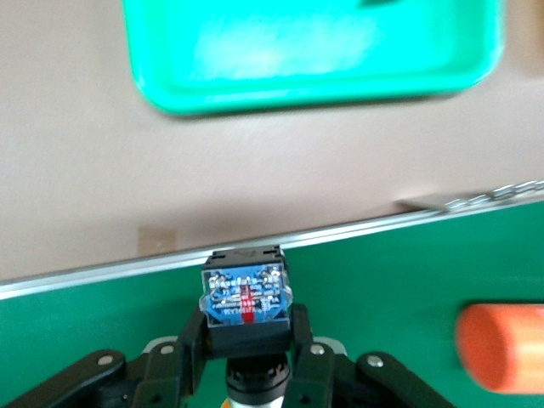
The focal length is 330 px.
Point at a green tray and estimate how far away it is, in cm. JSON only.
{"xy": [206, 55], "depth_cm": 23.5}
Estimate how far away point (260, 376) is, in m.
0.135
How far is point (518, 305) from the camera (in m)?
0.201
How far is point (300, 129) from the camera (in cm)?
24.8
